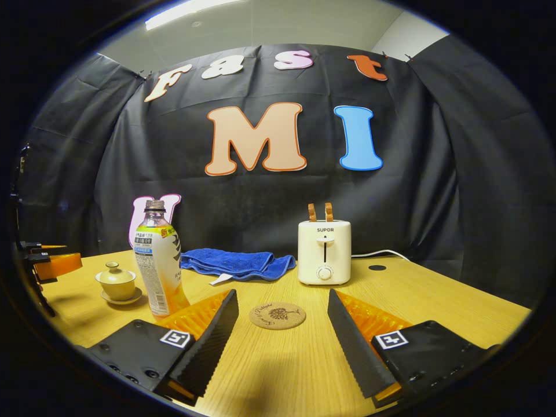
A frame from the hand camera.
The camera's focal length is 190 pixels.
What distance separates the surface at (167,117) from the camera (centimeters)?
76.0cm
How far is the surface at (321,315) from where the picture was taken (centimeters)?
25.5cm
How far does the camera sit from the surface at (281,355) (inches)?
6.2in
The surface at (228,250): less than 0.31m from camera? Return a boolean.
false
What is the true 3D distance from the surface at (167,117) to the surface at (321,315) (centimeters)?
112.4cm
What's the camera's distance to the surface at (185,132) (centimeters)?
74.8cm
